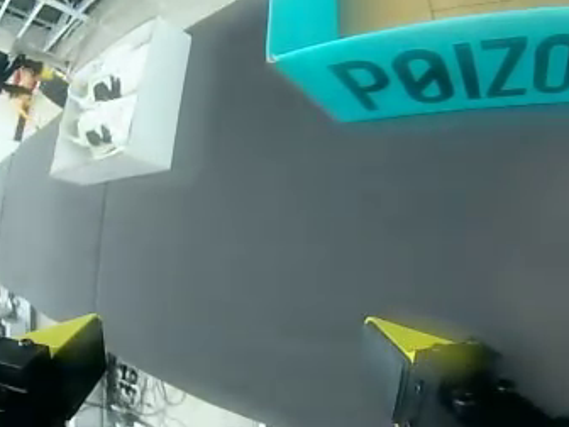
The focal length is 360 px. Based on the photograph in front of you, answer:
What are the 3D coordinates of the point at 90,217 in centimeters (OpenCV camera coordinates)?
(-46.5, 1.5, 77.4)

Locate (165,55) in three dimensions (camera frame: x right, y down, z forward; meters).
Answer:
(-0.218, -0.296, 0.594)

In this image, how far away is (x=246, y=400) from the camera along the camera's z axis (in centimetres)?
45.3

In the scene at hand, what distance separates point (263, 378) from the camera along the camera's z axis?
44.5 centimetres

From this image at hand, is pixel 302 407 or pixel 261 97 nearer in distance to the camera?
pixel 302 407

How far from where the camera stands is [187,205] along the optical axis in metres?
0.577

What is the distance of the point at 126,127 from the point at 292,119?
1.201 ft

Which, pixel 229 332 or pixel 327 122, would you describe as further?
pixel 229 332

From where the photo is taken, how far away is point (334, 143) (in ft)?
1.457

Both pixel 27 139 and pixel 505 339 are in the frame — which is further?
pixel 27 139

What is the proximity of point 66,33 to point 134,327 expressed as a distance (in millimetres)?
4900

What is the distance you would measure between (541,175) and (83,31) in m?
4.513

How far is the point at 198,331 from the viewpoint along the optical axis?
520mm

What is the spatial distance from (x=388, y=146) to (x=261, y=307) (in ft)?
0.853

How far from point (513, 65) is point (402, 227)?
0.208 metres

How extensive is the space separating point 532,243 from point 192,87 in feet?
1.958

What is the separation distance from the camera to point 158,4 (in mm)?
2373

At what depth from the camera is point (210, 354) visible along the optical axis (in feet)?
1.637

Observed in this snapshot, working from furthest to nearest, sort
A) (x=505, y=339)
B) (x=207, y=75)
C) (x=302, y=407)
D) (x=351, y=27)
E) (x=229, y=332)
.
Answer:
1. (x=207, y=75)
2. (x=229, y=332)
3. (x=351, y=27)
4. (x=302, y=407)
5. (x=505, y=339)

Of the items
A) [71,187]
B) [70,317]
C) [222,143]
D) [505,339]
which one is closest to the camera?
[505,339]

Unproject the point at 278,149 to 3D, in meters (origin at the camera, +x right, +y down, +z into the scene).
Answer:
(-0.008, -0.087, 0.490)

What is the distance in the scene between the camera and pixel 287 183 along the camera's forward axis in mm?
475

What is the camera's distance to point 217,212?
0.537 metres
